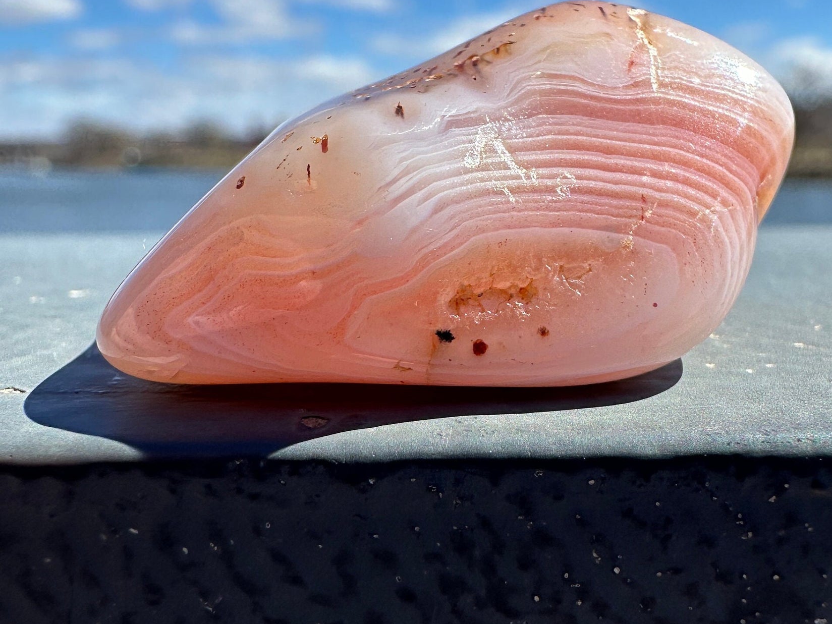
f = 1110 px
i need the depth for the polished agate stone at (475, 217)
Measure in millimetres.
Estimated at 82 millimetres.
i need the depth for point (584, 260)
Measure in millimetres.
Estimated at 83 millimetres.
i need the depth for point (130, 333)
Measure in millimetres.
Estimated at 84 millimetres.
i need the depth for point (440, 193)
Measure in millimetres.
Estimated at 82 millimetres.
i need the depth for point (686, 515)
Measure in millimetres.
Estimated at 73 millimetres.
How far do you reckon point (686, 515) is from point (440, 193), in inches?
Around 1.1 inches, point to point.
